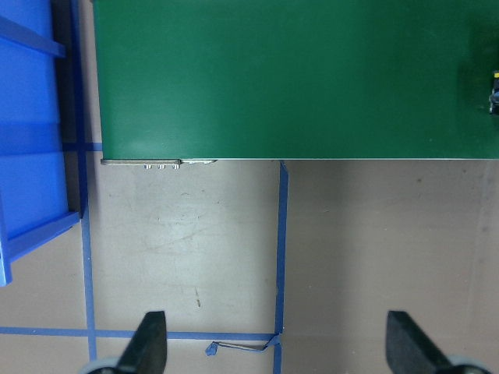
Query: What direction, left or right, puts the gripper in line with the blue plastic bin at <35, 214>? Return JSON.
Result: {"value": "left"}
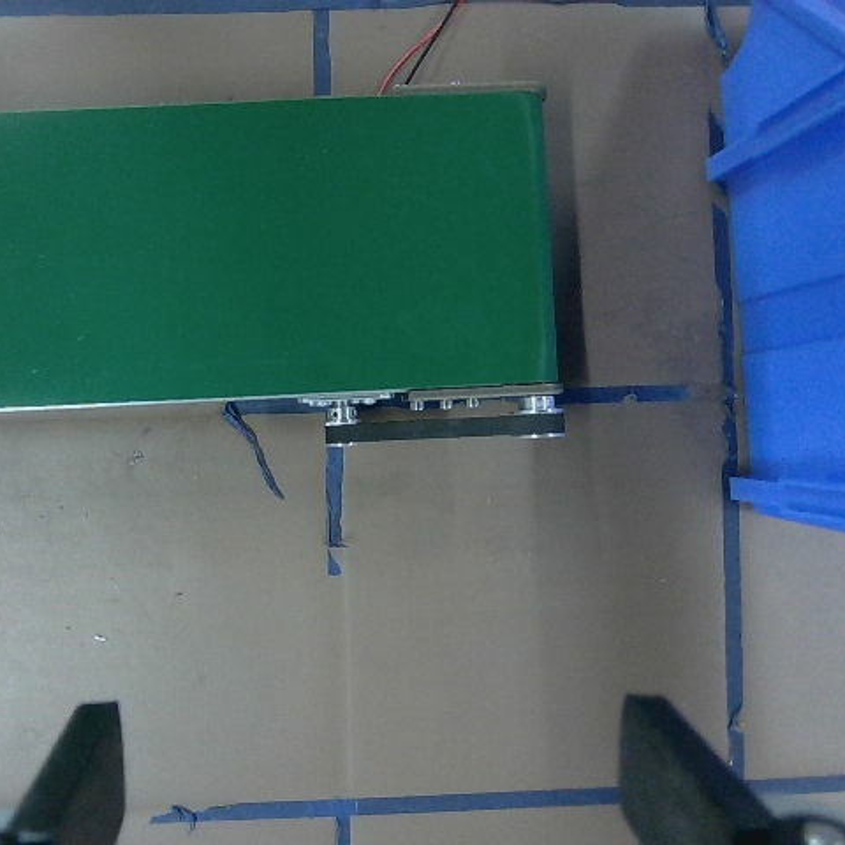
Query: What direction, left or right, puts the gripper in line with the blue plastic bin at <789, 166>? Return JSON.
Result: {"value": "right"}
